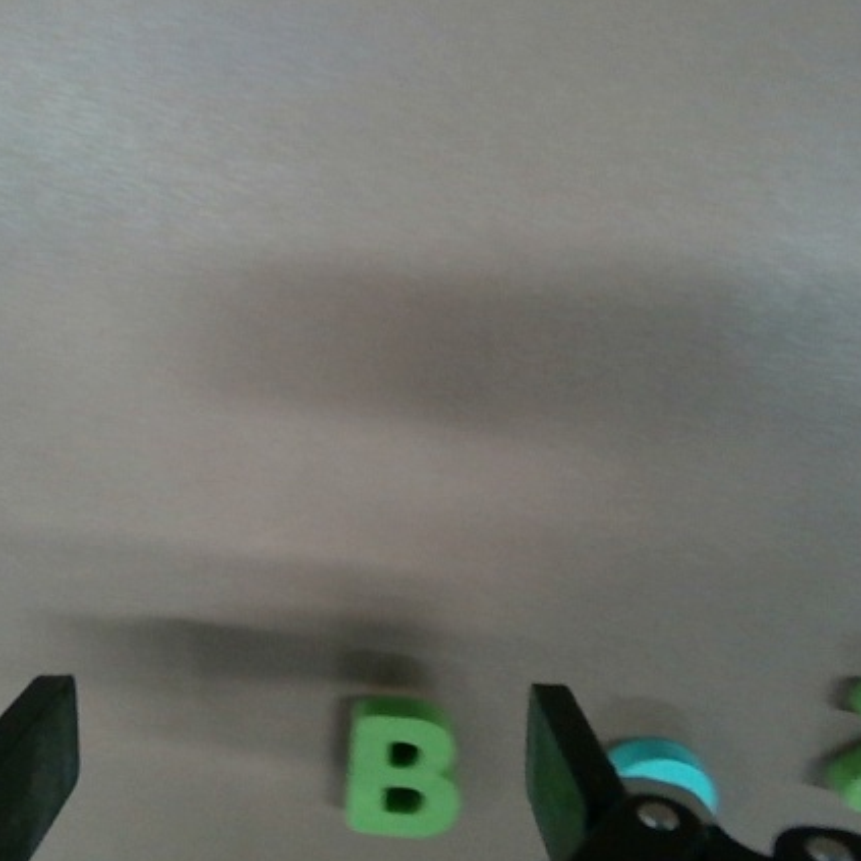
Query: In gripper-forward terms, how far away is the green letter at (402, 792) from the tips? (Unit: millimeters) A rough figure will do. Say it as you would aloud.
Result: Nineteen millimetres.
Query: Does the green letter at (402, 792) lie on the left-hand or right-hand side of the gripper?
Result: Right.
